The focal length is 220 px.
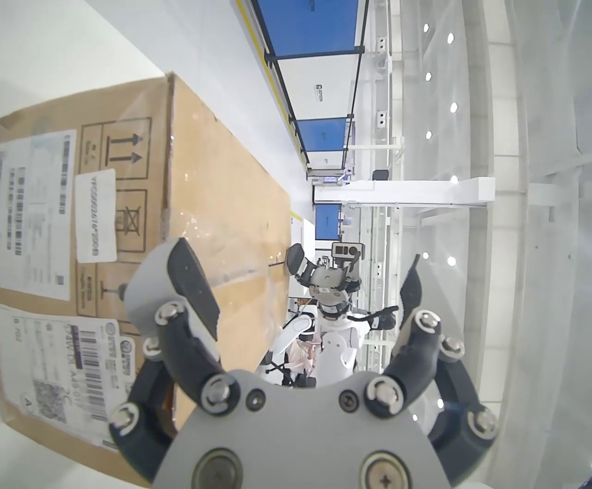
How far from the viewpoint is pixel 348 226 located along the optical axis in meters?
6.54

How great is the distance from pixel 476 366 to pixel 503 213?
3.00m

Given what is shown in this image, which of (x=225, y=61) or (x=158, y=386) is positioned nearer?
(x=158, y=386)

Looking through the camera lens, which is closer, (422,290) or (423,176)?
(422,290)

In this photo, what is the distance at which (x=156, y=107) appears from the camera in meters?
0.11

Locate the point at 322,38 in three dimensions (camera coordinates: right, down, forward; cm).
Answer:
(20.1, -215.9, 221.3)

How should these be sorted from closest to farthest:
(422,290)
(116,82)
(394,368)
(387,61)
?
1. (394,368)
2. (422,290)
3. (116,82)
4. (387,61)

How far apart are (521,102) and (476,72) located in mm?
1071

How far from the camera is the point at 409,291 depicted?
4.14 inches

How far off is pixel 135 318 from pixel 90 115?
0.12 metres

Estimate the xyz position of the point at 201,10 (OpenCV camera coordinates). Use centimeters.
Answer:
(-66.1, -152.4, 132.5)

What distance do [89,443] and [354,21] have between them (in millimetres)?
3019

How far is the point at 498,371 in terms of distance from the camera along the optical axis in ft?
12.52

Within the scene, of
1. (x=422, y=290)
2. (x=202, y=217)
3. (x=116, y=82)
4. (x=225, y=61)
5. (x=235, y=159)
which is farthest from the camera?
(x=225, y=61)

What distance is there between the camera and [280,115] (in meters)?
3.27

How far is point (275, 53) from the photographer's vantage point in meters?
2.45

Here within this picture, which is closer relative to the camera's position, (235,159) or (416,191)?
(235,159)

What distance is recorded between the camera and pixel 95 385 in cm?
11.6

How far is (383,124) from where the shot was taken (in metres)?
5.41

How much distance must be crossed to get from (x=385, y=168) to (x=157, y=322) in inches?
255.61

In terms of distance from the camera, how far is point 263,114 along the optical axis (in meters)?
2.59

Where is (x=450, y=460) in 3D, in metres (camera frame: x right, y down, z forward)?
(0.040, 0.059, 0.054)

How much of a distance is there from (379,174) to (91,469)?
632.7cm
